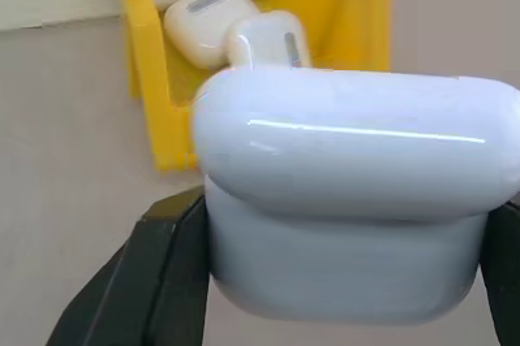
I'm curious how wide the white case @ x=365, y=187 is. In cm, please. 5 centimetres
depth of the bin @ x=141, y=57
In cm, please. 21 centimetres
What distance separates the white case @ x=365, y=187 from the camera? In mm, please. 72 millimetres
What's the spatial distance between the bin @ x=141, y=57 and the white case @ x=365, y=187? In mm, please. 165 millimetres
